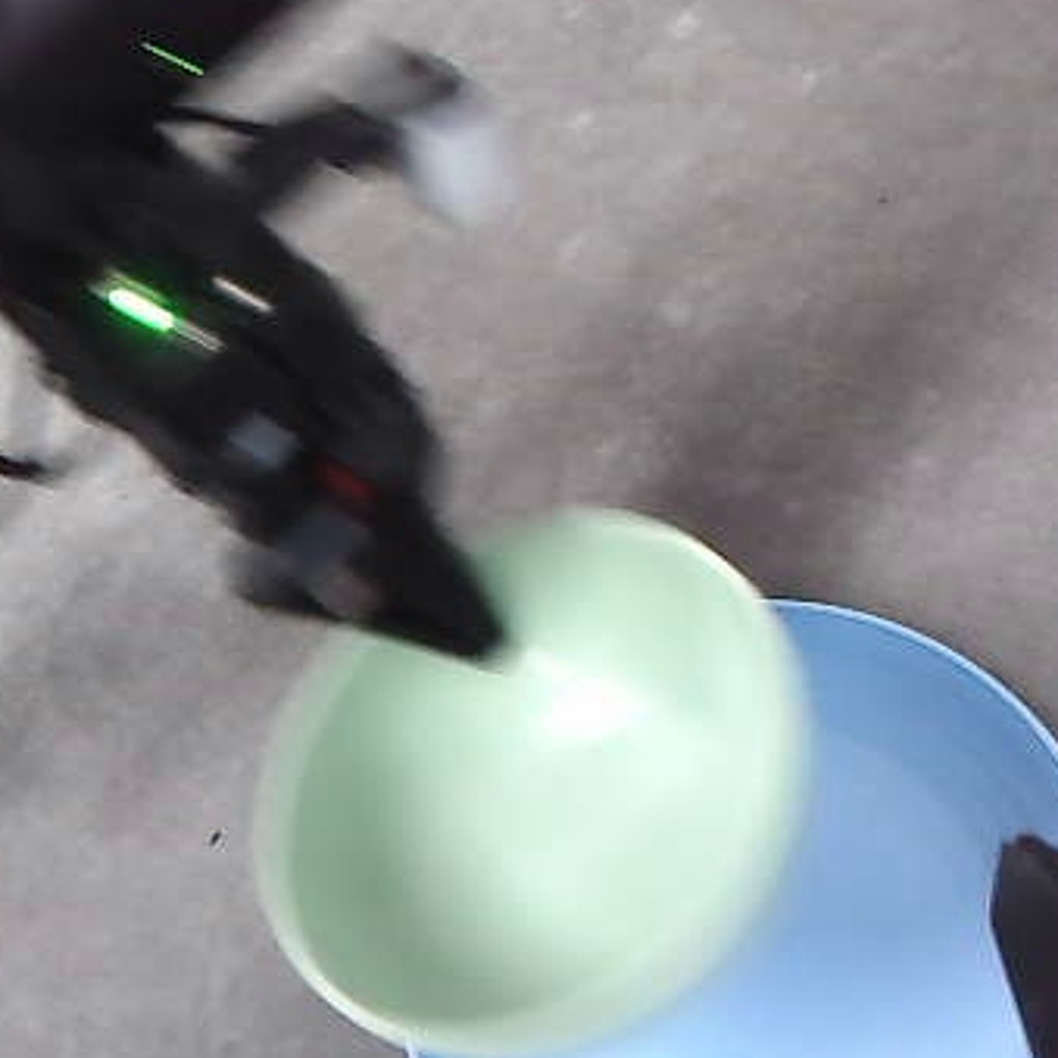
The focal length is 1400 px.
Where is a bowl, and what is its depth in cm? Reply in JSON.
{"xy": [532, 788], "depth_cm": 37.0}
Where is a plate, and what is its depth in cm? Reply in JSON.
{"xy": [859, 1056], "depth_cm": 37.5}
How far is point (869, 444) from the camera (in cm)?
49.1
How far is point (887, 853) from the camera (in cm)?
40.9
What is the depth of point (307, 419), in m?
0.317
